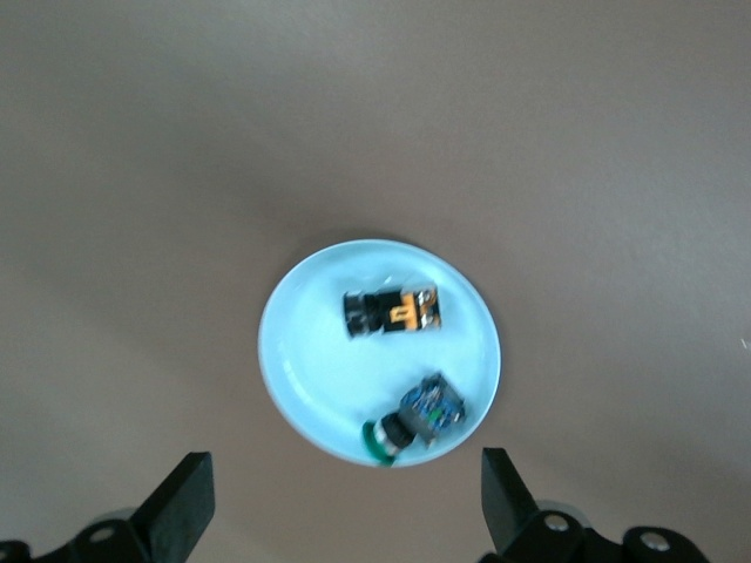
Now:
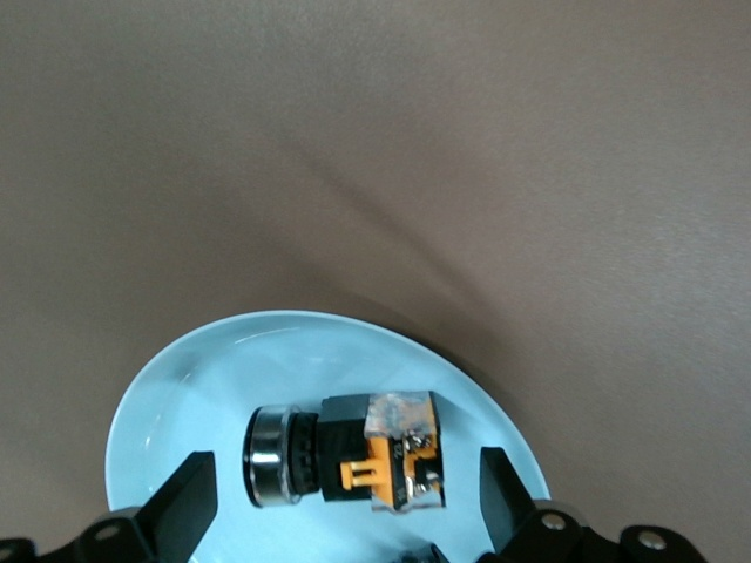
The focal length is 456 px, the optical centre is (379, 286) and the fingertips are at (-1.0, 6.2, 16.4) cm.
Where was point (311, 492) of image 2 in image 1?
[378, 327]
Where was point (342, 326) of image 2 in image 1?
[387, 248]
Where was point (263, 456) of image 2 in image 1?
[353, 312]
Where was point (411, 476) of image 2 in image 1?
[424, 314]
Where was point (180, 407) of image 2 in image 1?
[297, 303]
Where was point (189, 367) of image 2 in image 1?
[300, 281]
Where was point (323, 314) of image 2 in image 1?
[376, 241]
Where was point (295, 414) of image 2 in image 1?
[365, 294]
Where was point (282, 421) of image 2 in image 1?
[359, 297]
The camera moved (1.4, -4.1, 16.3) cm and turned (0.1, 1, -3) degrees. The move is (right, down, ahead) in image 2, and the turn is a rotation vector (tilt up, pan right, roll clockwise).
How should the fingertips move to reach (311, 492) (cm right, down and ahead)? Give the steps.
Match in image 1: (378, 327)
Lens distortion: small
Corrected for the turn = (378, 327) rotated by (-0.1, -1, 3) degrees = (368, 327)
Disparity in y = 327 − 492 = -165 px
Pixels from centre = 327 − 286 = 41 px
Depth = (focal length × move down − pixels from centre × move ahead) ÷ disparity = (456 × (-4.1) − 41 × 16.3) ÷ (-165) = (-1869.6 − 668.3) ÷ (-165) = -2537.9 ÷ (-165) = 15.4 cm
Right of the camera = (x − centre x) × depth ÷ focal length = (311 − 379) × 15.4 ÷ 456 = -2.3 cm
Down from the camera = (y − centre y) × depth ÷ focal length = (492 − 286) × 15.4 ÷ 456 = 7.0 cm
Offset = (right, down, depth) − fingertips = (-2.3, 7.0, 15.4) − (-1.0, 6.2, 16.4) = (-1.3, 0.8, -1.0) cm
If I closed now, would that point be between the fingertips? yes
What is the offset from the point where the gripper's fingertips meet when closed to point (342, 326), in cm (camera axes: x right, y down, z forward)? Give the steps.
Match in image 1: (387, 248)
Lens distortion: small
Corrected for the turn = (387, 248) rotated by (-0.1, -1, 3) degrees = (381, 249)
Disparity in y = 249 − 326 = -77 px
Pixels from centre = 249 − 286 = -37 px
Depth = (focal length × move down − pixels from centre × move ahead) ÷ disparity = (456 × (-4.1) − (-37) × 16.3) ÷ (-77) = (-1869.6 − (-603.1)) ÷ (-77) = -1266.5 ÷ (-77) = 16.4 cm
Right of the camera = (x − centre x) × depth ÷ focal length = (342 − 379) × 16.4 ÷ 456 = -1.3 cm
Down from the camera = (y − centre y) × depth ÷ focal length = (326 − 286) × 16.4 ÷ 456 = 1.4 cm
Offset = (right, down, depth) − fingertips = (-1.3, 1.4, 16.4) − (-1.0, 6.2, 16.4) = (-0.3, -4.8, 0.0) cm
If I closed now, would that point be between the fingertips? no
